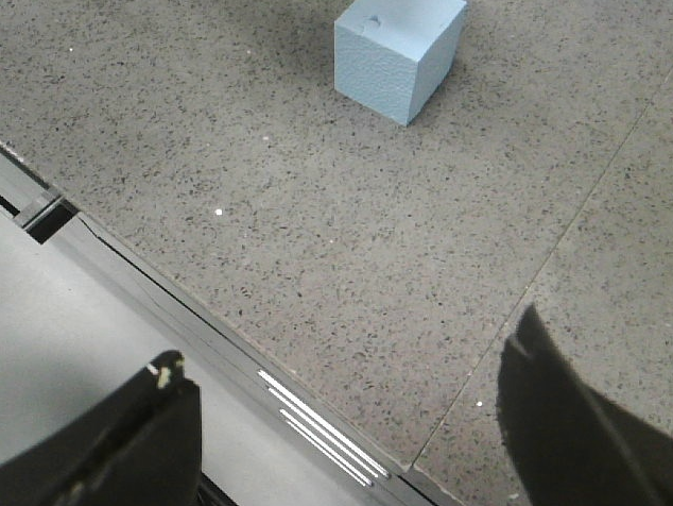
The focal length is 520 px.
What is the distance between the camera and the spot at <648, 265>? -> Looks like 31.4 centimeters.
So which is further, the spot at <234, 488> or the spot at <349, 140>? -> I think the spot at <234, 488>.
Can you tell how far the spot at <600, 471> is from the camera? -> The depth is 7.5 centimeters.
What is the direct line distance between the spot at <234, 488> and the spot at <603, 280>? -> About 90.0 centimeters.
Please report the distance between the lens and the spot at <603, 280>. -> That's 30.9 centimeters.
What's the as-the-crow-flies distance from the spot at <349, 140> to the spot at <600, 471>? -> Close to 29.7 centimeters.
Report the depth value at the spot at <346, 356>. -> It's roughly 28.9 centimeters from the lens.
